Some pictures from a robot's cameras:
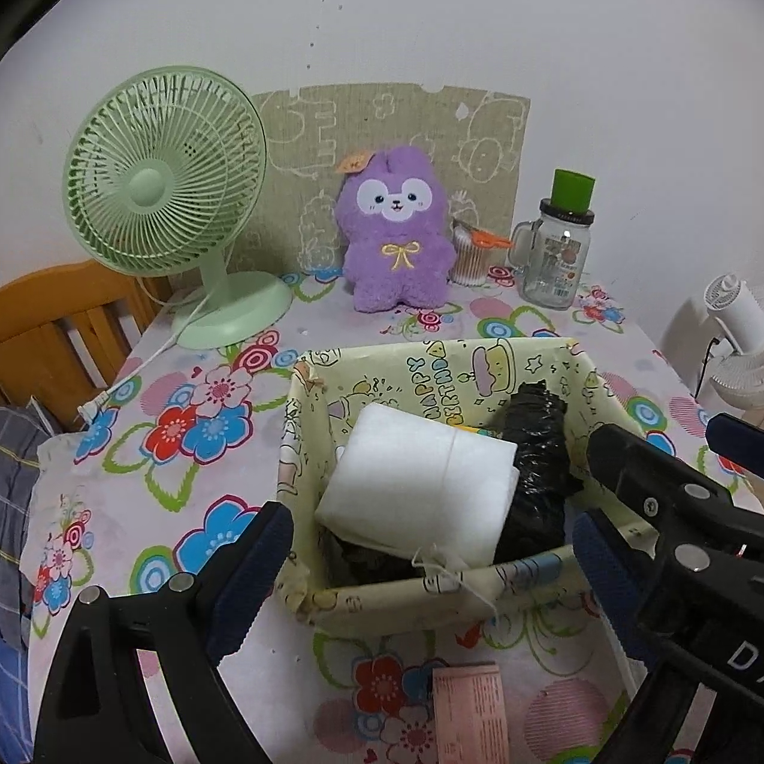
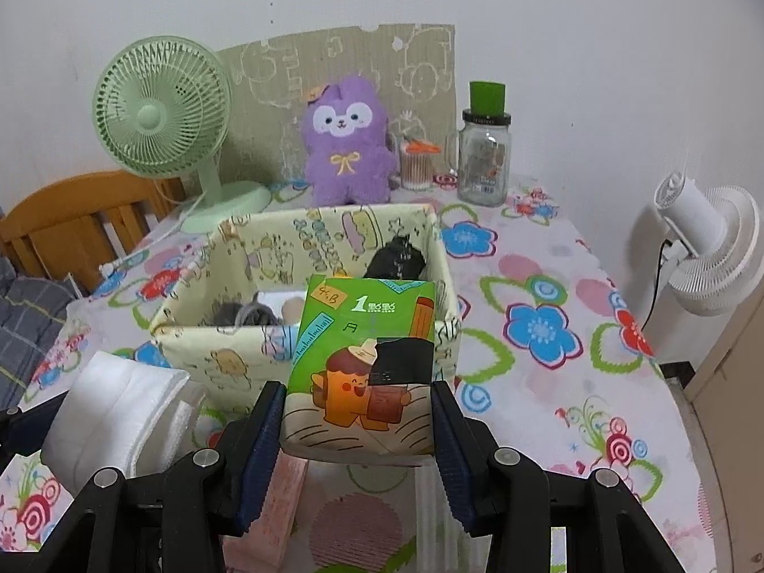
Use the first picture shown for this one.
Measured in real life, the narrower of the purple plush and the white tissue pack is the white tissue pack.
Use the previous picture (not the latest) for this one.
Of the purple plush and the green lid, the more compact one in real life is the green lid.
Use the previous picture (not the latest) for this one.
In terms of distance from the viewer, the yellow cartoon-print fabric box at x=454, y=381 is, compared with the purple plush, closer.
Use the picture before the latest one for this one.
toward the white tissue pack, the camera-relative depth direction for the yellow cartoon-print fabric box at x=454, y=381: closer
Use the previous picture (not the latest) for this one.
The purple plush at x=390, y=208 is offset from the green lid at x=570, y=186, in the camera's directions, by 0.213m to the left, 0.032m down and 0.023m forward.
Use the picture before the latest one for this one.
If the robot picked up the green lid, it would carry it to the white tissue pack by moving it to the left in the frame.
